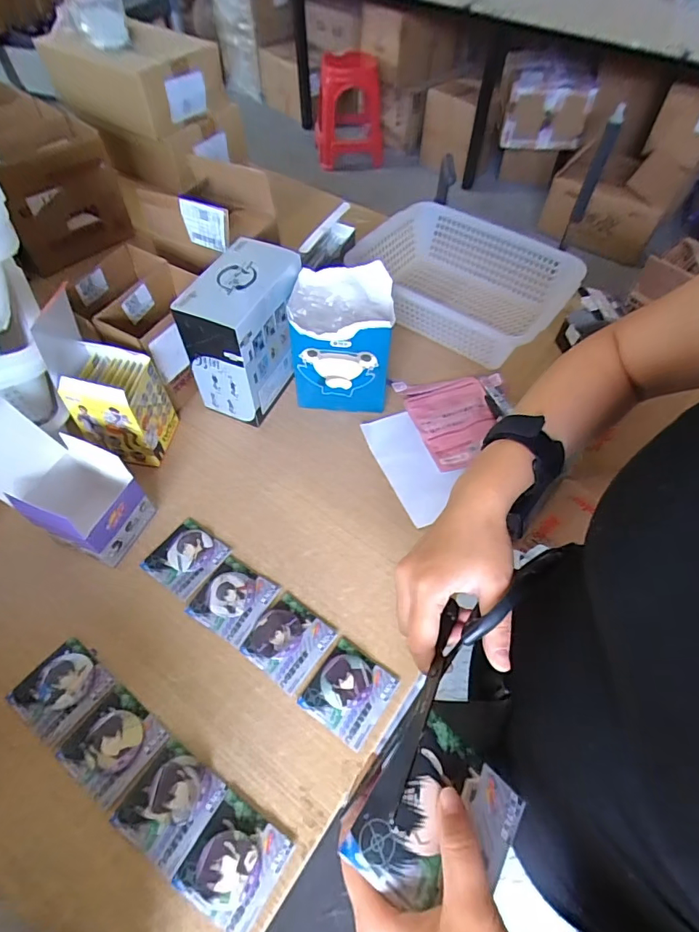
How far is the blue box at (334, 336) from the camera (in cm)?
70.3
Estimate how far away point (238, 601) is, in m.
0.568
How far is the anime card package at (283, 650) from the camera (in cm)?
54.9
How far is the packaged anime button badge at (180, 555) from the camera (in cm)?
60.8
